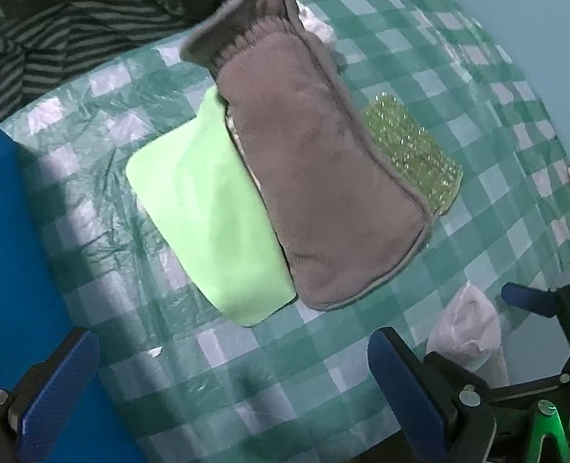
foreground pick, pixel <426, 187> vs the light green cloth near <212, 216>: light green cloth near <212, 216>
pixel <423, 424> or pixel <105, 268> in front: pixel <423, 424>
depth gap pixel <264, 345> vs pixel <29, 445> (centimeters): 16.0
the balled cloth near <467, 328> distance to camera (centimeters): 19.5
3D distance between pixel <29, 445> and the light green cloth near <212, 216> (centimeters): 15.6
Euclidean distance the balled cloth near <467, 328> to pixel <105, 268> (centimeters): 25.9
pixel <34, 167> depth (centimeters): 20.6
estimated depth of pixel <427, 74> (centimeters): 28.5
